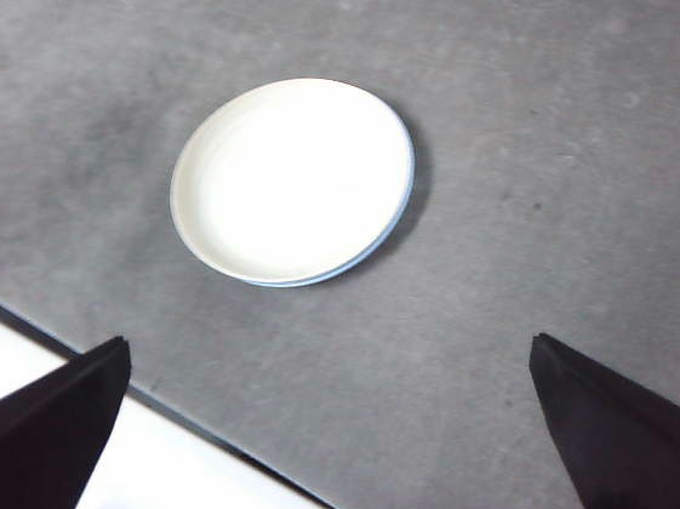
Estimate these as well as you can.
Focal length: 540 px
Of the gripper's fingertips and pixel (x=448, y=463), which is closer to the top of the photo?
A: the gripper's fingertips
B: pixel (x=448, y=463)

A: the gripper's fingertips

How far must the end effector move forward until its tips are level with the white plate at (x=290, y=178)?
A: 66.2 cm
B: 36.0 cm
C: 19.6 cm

B: 36.0 cm

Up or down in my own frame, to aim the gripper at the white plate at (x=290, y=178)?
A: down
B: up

A: down

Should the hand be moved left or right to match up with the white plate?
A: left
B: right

A: left

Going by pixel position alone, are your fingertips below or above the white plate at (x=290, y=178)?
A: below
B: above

A: below

